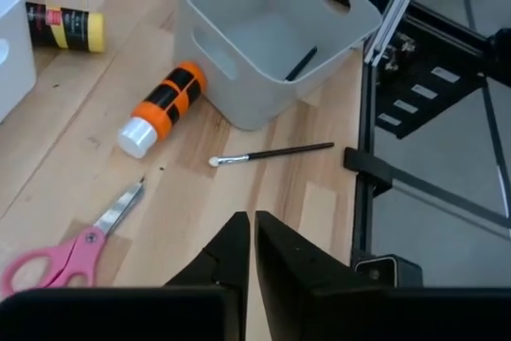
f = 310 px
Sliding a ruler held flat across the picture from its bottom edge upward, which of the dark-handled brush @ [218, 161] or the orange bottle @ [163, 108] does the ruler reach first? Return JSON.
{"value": "the dark-handled brush"}
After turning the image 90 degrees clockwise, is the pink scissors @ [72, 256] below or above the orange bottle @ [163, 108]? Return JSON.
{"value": "above"}
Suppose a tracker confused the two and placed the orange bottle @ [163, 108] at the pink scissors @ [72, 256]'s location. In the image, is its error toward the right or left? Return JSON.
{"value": "left"}
